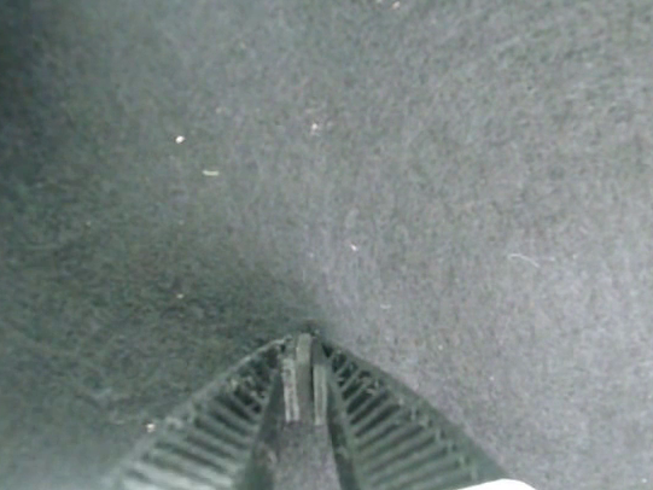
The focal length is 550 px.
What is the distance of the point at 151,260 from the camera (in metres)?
0.14

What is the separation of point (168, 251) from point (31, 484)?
0.233ft

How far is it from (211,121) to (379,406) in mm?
74

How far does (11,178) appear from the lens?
12.9 centimetres

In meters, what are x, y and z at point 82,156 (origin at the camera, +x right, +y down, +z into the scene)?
(-0.057, -0.021, 0.129)

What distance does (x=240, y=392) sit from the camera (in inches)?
4.15

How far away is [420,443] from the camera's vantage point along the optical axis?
0.303 ft

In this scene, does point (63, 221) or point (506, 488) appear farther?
point (63, 221)

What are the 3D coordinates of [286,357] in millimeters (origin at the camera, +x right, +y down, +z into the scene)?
(-9, 25, 121)

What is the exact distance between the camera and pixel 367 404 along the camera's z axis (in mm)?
102

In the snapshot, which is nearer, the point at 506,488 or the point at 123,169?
the point at 506,488

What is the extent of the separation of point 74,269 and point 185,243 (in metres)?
0.03

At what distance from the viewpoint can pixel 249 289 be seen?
0.14m

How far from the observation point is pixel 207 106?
12.9cm

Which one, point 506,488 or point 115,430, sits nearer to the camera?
point 506,488

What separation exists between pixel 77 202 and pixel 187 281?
0.03 meters

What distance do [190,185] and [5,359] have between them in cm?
6.5

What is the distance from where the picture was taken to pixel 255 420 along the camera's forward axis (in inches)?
3.87

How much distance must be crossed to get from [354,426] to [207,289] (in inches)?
2.20

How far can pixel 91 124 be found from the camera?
0.13 meters

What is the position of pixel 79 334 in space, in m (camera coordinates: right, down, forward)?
(-0.062, 0.023, 0.139)
